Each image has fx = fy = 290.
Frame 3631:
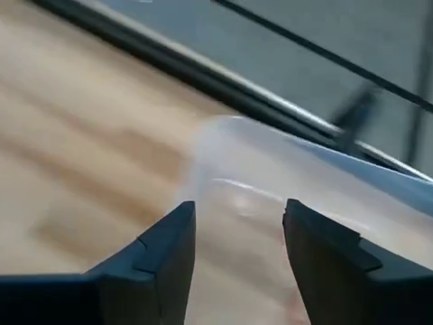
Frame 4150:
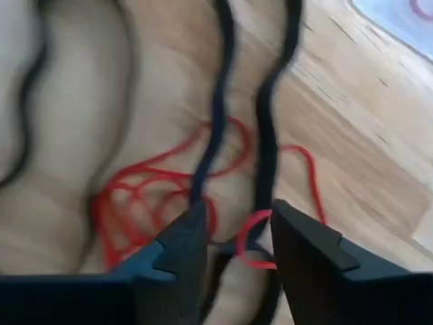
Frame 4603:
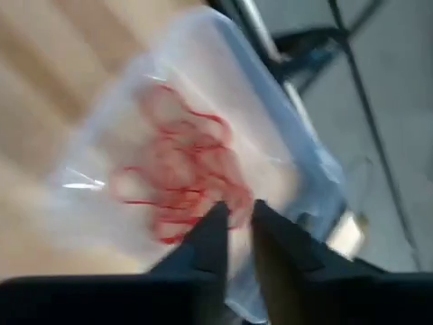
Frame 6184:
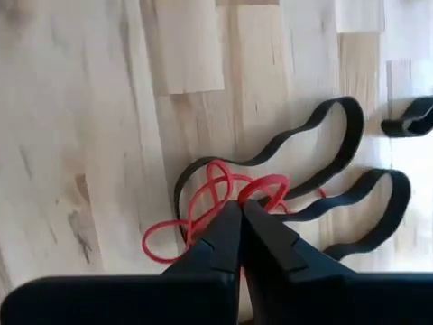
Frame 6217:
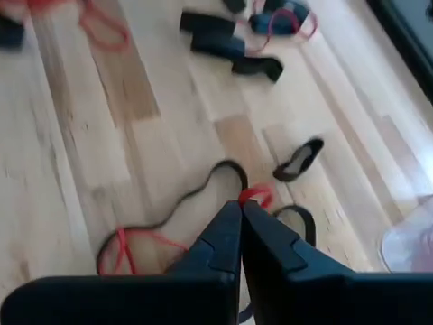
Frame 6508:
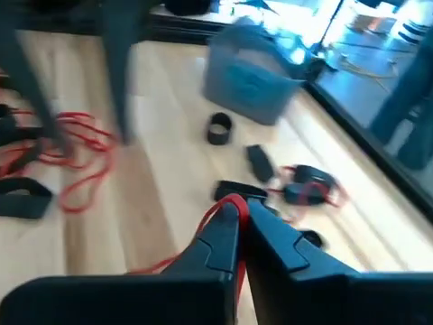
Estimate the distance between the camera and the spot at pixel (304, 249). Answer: approx. 68 millimetres
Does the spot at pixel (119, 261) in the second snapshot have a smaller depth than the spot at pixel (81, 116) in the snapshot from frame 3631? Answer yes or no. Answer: yes
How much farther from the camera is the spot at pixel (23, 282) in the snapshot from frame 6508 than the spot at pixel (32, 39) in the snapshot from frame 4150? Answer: 80 millimetres
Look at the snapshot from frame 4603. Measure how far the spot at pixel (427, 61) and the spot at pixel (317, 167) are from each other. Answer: approx. 2742 millimetres
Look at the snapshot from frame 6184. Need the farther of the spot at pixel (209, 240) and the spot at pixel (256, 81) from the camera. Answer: the spot at pixel (256, 81)
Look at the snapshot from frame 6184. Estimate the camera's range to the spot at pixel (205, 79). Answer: approx. 176 millimetres
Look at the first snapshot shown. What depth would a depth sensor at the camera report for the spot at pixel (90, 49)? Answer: approx. 288 millimetres
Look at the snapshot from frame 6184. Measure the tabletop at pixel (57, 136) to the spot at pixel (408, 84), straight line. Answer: approx. 250 millimetres
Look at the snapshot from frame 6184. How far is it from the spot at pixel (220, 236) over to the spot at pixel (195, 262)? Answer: approx. 14 millimetres
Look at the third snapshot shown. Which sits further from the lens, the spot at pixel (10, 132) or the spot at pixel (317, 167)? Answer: the spot at pixel (317, 167)
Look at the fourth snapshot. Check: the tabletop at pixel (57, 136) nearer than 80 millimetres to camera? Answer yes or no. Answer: no
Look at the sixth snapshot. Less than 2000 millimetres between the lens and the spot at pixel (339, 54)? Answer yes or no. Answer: no
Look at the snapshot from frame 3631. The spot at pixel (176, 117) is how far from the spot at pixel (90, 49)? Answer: approx. 113 millimetres
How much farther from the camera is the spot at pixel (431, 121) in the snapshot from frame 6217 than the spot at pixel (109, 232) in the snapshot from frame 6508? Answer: 97 millimetres
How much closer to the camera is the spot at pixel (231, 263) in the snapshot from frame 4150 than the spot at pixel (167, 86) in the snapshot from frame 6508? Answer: 279 millimetres
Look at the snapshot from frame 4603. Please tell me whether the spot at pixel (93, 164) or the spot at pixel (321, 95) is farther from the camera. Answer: the spot at pixel (321, 95)
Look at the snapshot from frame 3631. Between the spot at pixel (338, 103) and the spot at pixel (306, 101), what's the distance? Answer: approx. 177 millimetres
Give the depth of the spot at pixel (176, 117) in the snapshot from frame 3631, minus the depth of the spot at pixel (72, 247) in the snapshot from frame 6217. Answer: 53 millimetres
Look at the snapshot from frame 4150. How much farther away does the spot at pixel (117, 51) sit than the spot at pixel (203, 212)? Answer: approx. 41 millimetres
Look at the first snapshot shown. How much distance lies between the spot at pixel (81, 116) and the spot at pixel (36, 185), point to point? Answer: approx. 70 millimetres
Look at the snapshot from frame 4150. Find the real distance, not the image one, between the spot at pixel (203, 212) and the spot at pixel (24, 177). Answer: approx. 90 millimetres
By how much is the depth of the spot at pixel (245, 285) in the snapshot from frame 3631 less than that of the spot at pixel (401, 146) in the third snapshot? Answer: 2157 millimetres
